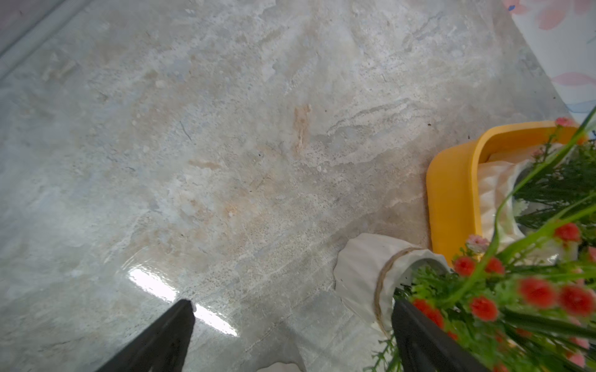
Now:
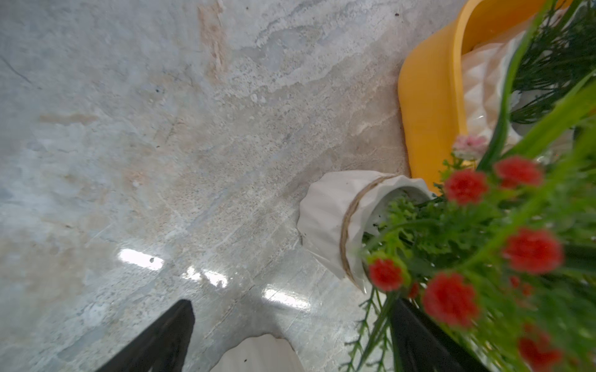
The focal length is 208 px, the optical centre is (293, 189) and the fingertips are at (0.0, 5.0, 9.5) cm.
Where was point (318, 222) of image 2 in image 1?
[356, 272]
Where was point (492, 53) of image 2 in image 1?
[503, 169]
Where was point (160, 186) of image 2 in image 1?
[245, 219]
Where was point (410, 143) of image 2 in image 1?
[433, 223]
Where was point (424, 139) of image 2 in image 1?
[445, 222]
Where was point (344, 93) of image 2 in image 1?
[383, 174]
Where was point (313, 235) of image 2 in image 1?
[350, 282]
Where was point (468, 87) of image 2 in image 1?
[484, 190]
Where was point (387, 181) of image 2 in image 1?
[415, 251]
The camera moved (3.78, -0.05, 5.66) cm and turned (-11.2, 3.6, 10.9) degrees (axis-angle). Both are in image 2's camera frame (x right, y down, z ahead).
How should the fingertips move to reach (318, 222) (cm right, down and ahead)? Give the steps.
Same point in image 1: (356, 272)
Lens distortion: small
Corrected for the turn = (356, 272) rotated by (11.2, -3.6, -10.9) degrees = (349, 216)
Parallax in x = 349 - 318 = 31 px
Pixels from centre = 349 - 293 = 56 px
Depth = (focal length × move right - pixels from centre × move ahead) / parallax = (208 × 3.78 - 56 × 5.66) / 31 = (786.24 - 316.96) / 31 = 469.28 / 31 = 15.1 cm
Right of the camera = (x - centre x) × depth / focal length = (318 - 293) × 15.1 / 208 = 1.8 cm
Down from the camera = (y - centre y) × depth / focal length = (222 - 189) × 15.1 / 208 = 2.4 cm
From the fingertips = (right, down, depth) - fingertips = (1.8, 2.4, 15.1) - (0.0, 5.0, 9.5) = (1.8, -2.6, 5.6) cm
Between the fingers? no
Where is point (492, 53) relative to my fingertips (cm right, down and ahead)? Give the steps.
Same point in image 1: (503, 169)
Lens distortion: small, but non-square pixels can throw off triangulation
Estimated depth ≈ 17.3 cm
Right of the camera ≈ 16.5 cm
Down from the camera ≈ -10.6 cm
From the fingertips = (right, down, depth) - fingertips = (16.5, -10.6, 17.3) - (0.0, 5.0, 9.5) = (16.5, -15.6, 7.8) cm
Between the fingers? no
